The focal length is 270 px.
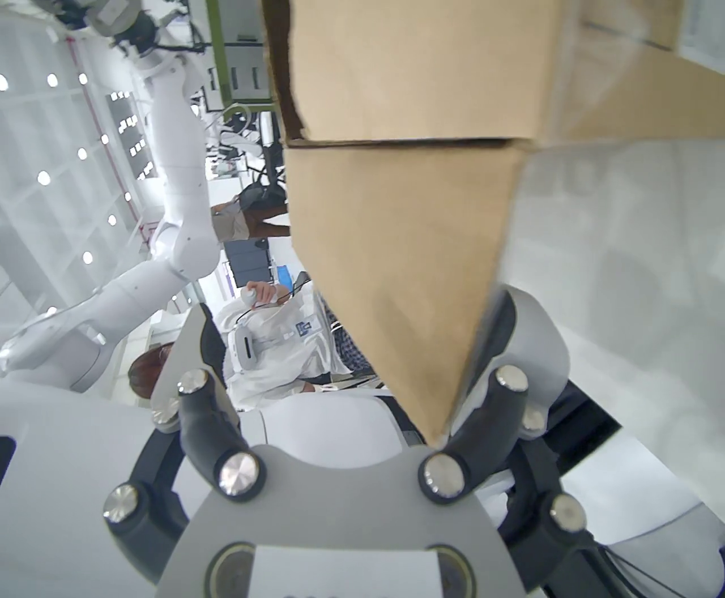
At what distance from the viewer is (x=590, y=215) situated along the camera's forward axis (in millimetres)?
183

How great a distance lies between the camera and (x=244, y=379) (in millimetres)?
993

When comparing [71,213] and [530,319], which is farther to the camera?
[71,213]

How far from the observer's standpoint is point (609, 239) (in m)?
0.18

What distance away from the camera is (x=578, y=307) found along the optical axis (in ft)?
0.68

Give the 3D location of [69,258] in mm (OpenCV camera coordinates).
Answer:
(-4657, -488, 4262)

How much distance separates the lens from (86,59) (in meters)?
4.62

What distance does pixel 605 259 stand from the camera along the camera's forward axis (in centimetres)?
18.1

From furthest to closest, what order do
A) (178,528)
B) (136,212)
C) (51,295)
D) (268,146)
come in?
1. (136,212)
2. (51,295)
3. (268,146)
4. (178,528)

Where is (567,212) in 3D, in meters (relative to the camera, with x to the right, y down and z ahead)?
(0.169, -0.058, 0.198)

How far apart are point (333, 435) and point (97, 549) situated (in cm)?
25.4

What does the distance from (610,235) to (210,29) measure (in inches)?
72.38

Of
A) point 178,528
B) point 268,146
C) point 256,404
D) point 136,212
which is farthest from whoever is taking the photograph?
point 136,212

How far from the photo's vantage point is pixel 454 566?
0.05 metres

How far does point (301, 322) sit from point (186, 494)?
74.9 centimetres

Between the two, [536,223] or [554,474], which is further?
[536,223]

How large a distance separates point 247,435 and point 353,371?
0.69m

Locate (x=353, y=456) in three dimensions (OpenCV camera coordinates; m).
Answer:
(0.004, 0.215, 0.337)

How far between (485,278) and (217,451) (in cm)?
8.4

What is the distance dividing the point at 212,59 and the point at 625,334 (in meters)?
2.04

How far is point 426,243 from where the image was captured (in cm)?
10.0

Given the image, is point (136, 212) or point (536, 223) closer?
point (536, 223)

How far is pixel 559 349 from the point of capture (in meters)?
0.08
